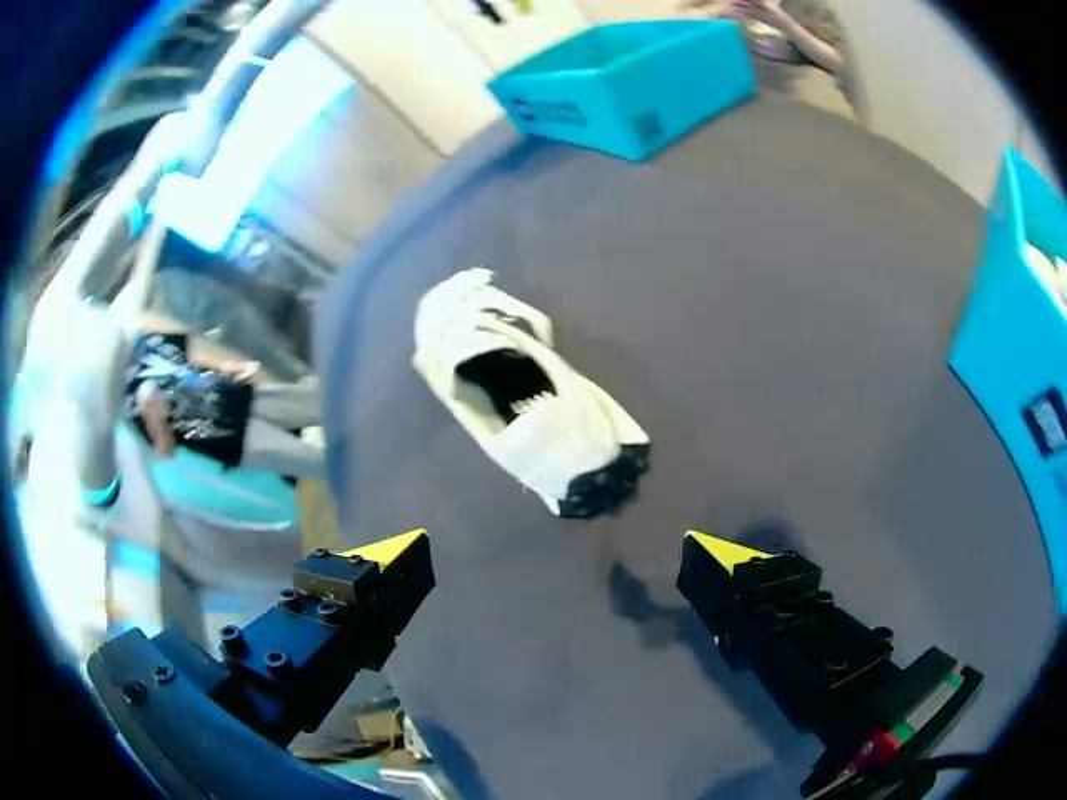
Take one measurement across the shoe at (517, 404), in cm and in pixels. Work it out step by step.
True size ≈ 7.8 cm
Endpoints: (475, 441), (566, 362)
Size in the image = sqrt((566 - 475)^2 + (441 - 362)^2) = 121 px
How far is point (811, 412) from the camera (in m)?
0.206
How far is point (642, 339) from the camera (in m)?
0.289
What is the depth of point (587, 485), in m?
0.203
